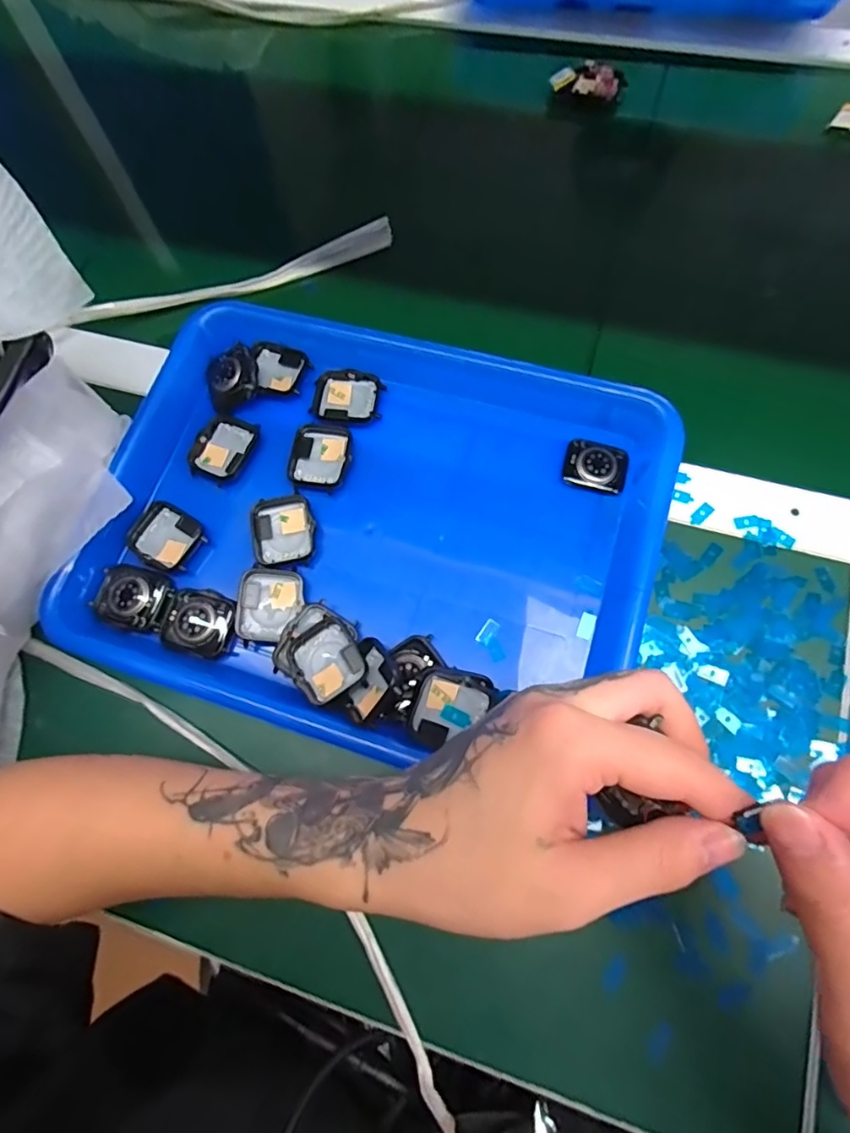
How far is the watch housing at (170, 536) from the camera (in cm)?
34.2
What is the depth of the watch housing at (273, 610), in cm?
32.0
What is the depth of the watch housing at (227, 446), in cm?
35.5
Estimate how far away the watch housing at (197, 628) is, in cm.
32.3
